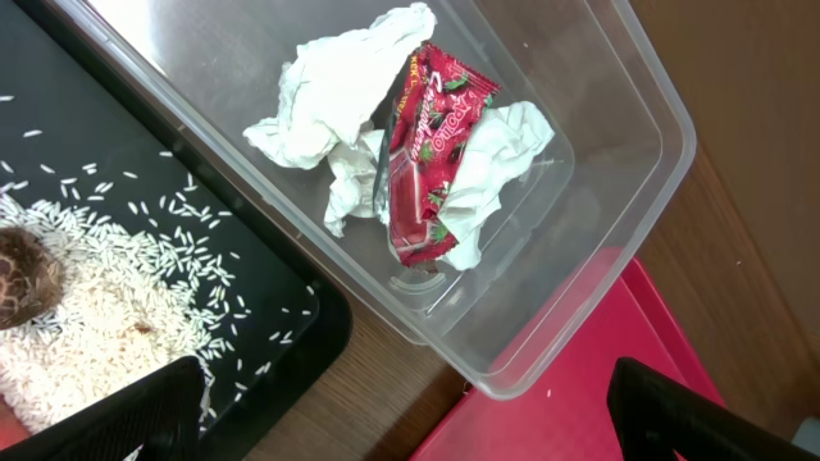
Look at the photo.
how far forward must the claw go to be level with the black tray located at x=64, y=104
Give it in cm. 13.7 cm.
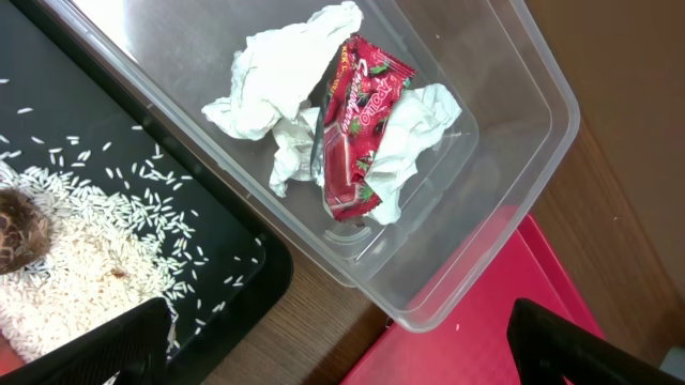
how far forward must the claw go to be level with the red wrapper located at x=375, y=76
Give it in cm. 18.2 cm.
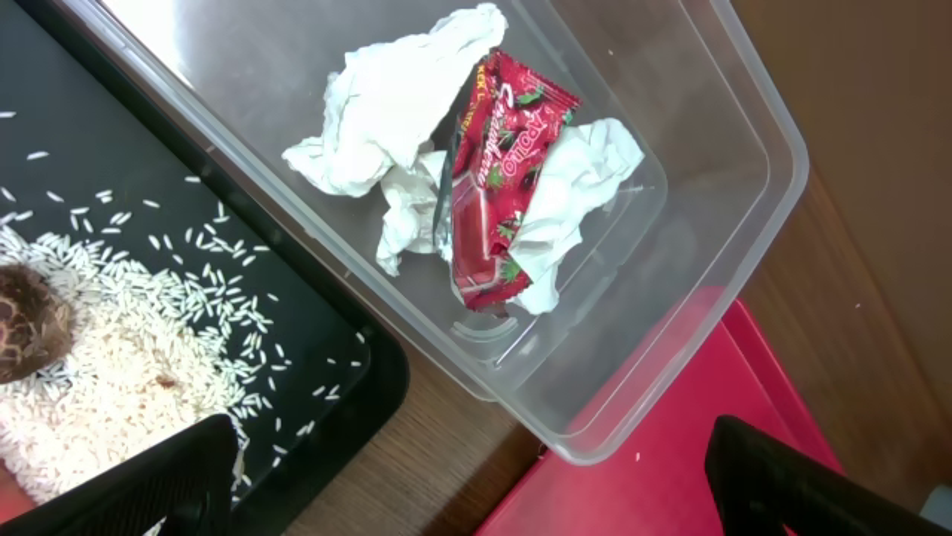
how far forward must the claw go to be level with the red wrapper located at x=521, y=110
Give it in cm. 18.1 cm.
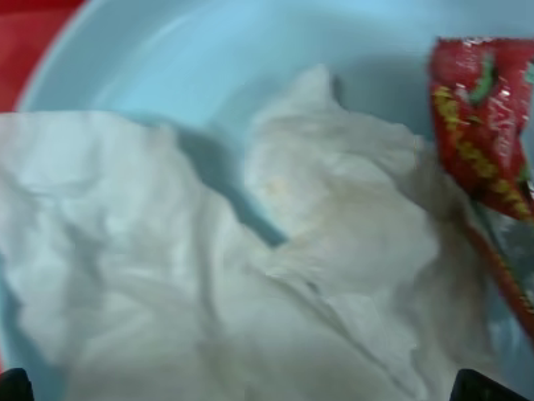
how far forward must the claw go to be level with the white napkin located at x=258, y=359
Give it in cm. 2.9 cm.
